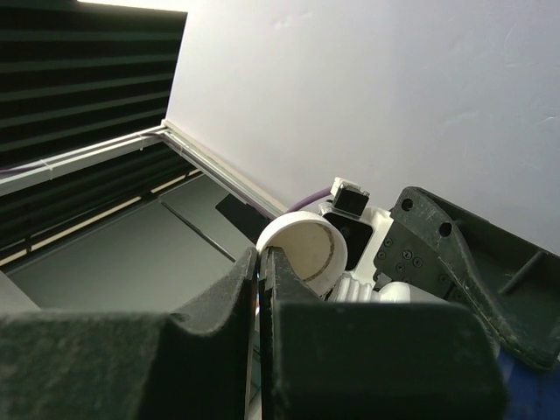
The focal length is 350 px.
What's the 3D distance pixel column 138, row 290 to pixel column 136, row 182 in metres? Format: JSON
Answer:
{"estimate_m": 1.31}
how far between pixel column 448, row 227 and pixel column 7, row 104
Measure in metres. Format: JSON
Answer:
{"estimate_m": 3.07}
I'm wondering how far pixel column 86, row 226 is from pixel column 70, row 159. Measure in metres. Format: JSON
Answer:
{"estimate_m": 3.55}
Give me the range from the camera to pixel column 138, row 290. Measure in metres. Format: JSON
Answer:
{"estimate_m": 3.71}
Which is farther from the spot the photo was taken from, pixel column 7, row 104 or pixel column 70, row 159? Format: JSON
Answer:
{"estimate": "pixel column 7, row 104"}
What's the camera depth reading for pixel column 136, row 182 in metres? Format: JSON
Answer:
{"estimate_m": 4.15}
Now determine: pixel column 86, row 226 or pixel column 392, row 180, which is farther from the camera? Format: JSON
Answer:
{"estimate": "pixel column 86, row 226"}
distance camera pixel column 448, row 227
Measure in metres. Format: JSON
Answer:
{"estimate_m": 0.18}
